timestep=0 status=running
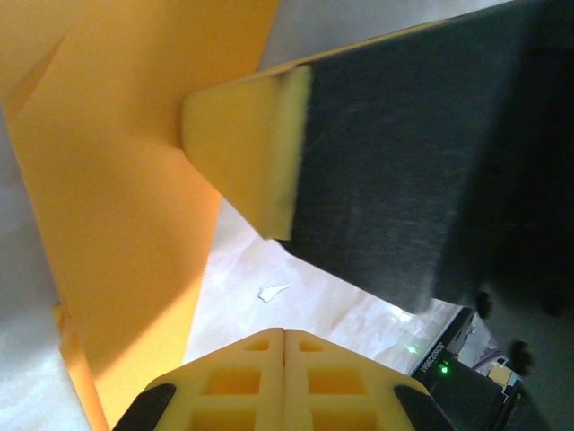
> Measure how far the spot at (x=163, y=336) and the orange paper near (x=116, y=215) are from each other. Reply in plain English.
Between the spot at (x=163, y=336) and the orange paper near (x=116, y=215), the distance is 4.3 centimeters.
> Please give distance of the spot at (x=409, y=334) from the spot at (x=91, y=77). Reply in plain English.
The Euclidean distance from the spot at (x=409, y=334) to the spot at (x=91, y=77) measures 29.4 centimeters.
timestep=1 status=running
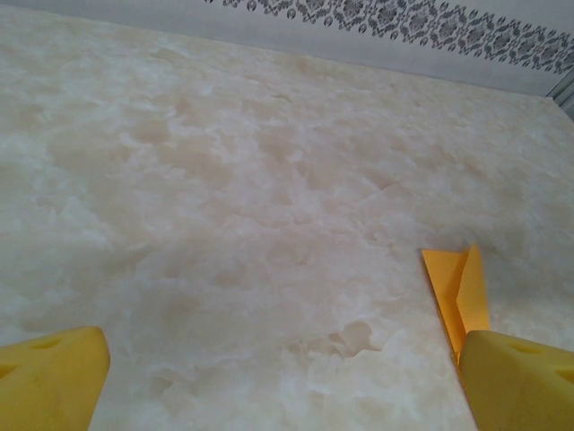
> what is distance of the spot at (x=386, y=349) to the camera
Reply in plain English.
The distance between the lens and the spot at (x=386, y=349) is 29.0 centimeters.
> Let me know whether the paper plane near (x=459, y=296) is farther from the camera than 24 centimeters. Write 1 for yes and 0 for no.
1
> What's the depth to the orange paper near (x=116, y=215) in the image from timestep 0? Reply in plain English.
Looking through the camera, the orange paper near (x=116, y=215) in the image from timestep 0 is about 8.4 centimeters away.
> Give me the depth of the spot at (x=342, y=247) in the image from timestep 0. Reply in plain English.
The z-distance from the camera to the spot at (x=342, y=247) in the image from timestep 0 is 6.9 centimeters.
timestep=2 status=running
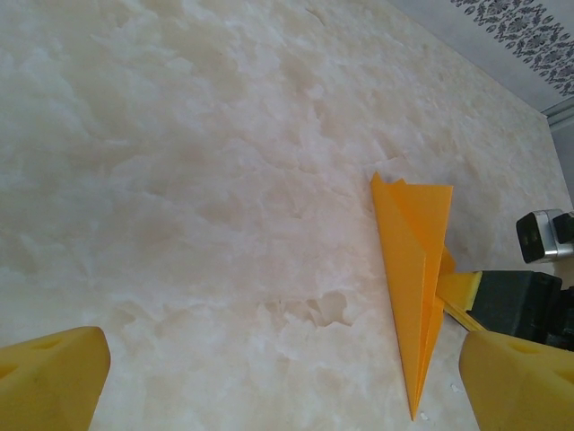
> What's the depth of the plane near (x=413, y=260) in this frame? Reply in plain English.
The camera is separated from the plane near (x=413, y=260) by 29.0 centimeters.
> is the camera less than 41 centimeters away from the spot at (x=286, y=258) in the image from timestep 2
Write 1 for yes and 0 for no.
1
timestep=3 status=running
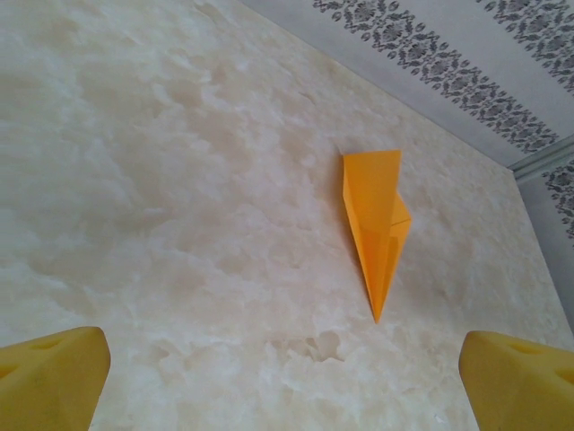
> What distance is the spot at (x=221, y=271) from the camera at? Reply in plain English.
The estimated depth of the spot at (x=221, y=271) from the camera is 29.3 centimeters.
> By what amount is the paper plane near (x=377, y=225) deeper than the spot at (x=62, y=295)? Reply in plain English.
The difference in camera distance, the paper plane near (x=377, y=225) minus the spot at (x=62, y=295), is 16.2 centimeters.
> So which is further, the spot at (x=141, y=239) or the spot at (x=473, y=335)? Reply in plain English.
For the spot at (x=141, y=239) versus the spot at (x=473, y=335), the deeper object is the spot at (x=141, y=239).
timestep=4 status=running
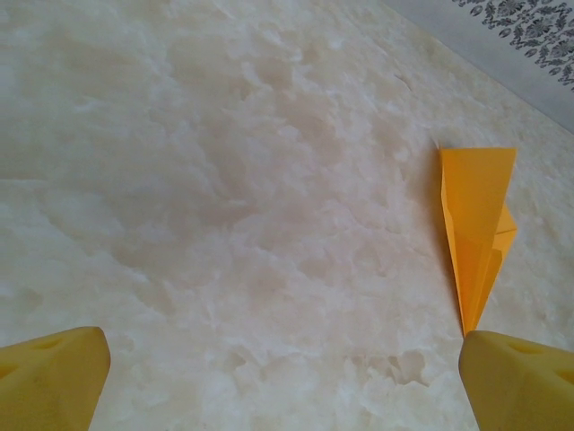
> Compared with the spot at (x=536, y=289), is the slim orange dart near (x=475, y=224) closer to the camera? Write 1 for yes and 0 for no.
1
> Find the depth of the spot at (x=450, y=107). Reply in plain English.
Along the camera's viewing axis, the spot at (x=450, y=107) is 44.0 centimeters out.
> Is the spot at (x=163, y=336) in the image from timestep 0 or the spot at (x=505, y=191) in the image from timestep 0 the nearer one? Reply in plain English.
Of the spot at (x=163, y=336) in the image from timestep 0 and the spot at (x=505, y=191) in the image from timestep 0, the camera is closer to the spot at (x=505, y=191) in the image from timestep 0.
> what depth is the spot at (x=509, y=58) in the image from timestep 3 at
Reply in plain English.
The depth of the spot at (x=509, y=58) in the image from timestep 3 is 58.8 centimeters.
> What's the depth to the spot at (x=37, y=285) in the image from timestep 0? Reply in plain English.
The distance from the camera to the spot at (x=37, y=285) in the image from timestep 0 is 7.7 centimeters.
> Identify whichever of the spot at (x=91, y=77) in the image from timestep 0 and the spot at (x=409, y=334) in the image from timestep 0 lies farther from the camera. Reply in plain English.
When the spot at (x=91, y=77) in the image from timestep 0 and the spot at (x=409, y=334) in the image from timestep 0 are compared by camera distance, the farther is the spot at (x=409, y=334) in the image from timestep 0.
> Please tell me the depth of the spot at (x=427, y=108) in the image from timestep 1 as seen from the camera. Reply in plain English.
The spot at (x=427, y=108) in the image from timestep 1 lies at roughly 54.2 centimeters from the camera.
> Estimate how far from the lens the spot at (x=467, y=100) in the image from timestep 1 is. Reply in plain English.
Looking through the camera, the spot at (x=467, y=100) in the image from timestep 1 is about 59.9 centimeters away.
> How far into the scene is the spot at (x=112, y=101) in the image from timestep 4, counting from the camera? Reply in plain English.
The image puts the spot at (x=112, y=101) in the image from timestep 4 at a depth of 24.1 centimeters.
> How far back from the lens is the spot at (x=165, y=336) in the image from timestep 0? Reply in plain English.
From the lens, the spot at (x=165, y=336) in the image from timestep 0 is about 10.7 centimeters away.
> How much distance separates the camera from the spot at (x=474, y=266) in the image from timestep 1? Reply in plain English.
Seen from the camera, the spot at (x=474, y=266) in the image from timestep 1 lies at a depth of 35.5 centimeters.
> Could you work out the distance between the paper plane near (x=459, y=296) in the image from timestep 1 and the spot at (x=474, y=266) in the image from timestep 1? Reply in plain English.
The estimated distance from the spot at (x=474, y=266) in the image from timestep 1 to the paper plane near (x=459, y=296) in the image from timestep 1 is 5.6 centimeters.
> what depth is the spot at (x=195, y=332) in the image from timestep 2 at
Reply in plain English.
Judging by eye, the spot at (x=195, y=332) in the image from timestep 2 is 21.5 centimeters from the camera.
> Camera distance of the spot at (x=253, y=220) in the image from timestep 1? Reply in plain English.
The z-distance from the camera to the spot at (x=253, y=220) in the image from timestep 1 is 33.1 centimeters.
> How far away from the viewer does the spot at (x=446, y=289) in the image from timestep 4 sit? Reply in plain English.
The spot at (x=446, y=289) in the image from timestep 4 sits 33.5 centimeters from the camera.
